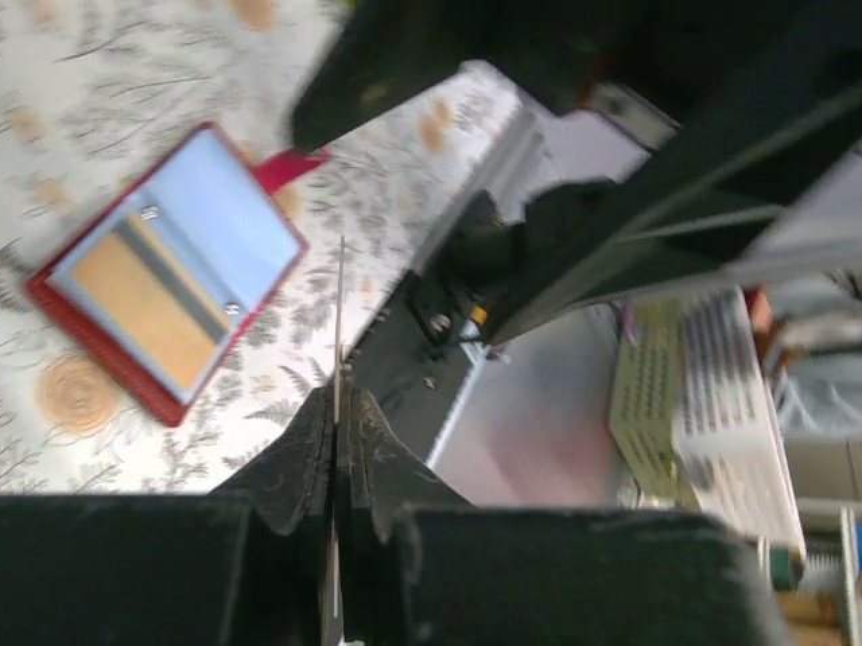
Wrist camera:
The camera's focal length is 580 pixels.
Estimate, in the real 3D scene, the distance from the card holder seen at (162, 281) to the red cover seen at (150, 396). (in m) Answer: 0.062m
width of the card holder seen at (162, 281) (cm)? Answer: 10.0cm
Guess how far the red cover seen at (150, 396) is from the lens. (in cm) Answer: 29.9cm
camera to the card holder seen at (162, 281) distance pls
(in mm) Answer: 312mm
